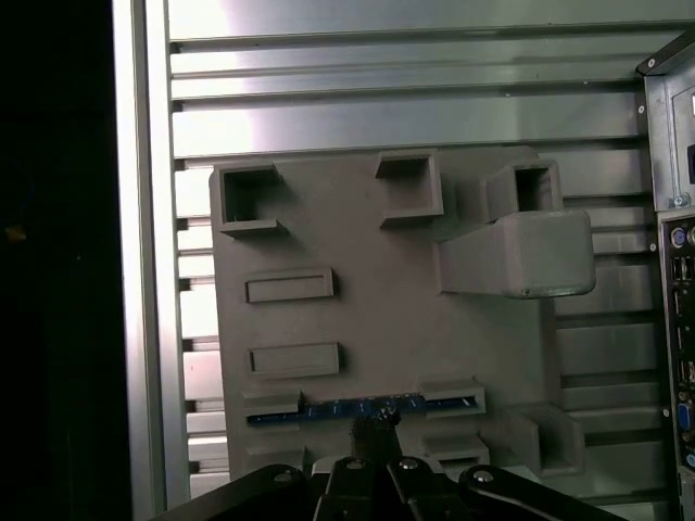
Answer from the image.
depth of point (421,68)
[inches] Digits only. 11.4
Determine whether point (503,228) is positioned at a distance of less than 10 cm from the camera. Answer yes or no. No.
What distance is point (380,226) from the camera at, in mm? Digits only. 272
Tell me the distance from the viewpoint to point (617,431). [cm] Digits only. 28.5
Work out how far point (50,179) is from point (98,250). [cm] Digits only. 21.7
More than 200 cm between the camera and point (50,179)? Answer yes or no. No.
